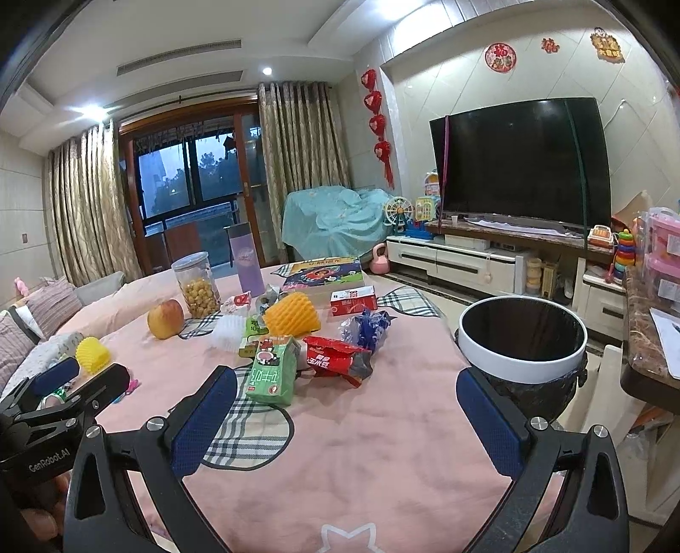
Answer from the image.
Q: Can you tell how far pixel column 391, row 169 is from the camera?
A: I'd say 84.5in.
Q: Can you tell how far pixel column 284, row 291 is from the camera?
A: I'd say 20.7in.
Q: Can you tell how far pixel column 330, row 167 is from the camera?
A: I'd say 109.1in.
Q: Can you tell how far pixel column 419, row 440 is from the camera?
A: I'd say 8.2in.
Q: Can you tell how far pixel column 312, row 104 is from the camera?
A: I'd say 95.1in.
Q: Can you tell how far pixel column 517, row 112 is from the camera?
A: I'd say 36.9in.
